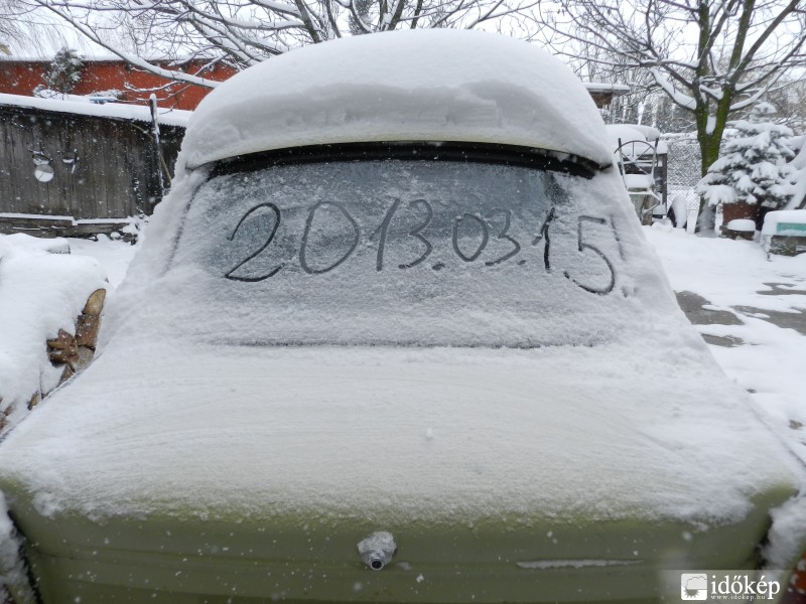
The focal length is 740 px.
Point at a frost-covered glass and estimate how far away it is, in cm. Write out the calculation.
Pixel: (400, 257)
Opposite edges: (174, 257), (622, 257)
Apparent span = 622 − 174 = 448 px
True span ≈ 111.2 cm
Depth = focal length × true span / apparent span = 740 × 111.2 / 448 = 183.7 cm
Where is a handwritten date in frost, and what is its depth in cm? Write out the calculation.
Pixel: (420, 239)
Opposite edges: (230, 236), (620, 242)
Apparent span = √((620 − 230)² + (242 − 236)²) = 390 px
True span ≈ 97.9 cm
Depth = focal length × true span / apparent span = 740 × 97.9 / 390 = 185.8 cm
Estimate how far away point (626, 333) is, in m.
1.715
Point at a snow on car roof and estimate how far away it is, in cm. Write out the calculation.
Pixel: (400, 97)
Opposite edges: (194, 112), (587, 94)
Apparent span = √((587 − 194)² + (112 − 94)²) = 393 px
True span ≈ 103.4 cm
Depth = focal length × true span / apparent span = 740 × 103.4 / 393 = 194.7 cm
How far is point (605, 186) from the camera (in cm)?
197.5
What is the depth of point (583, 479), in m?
1.290
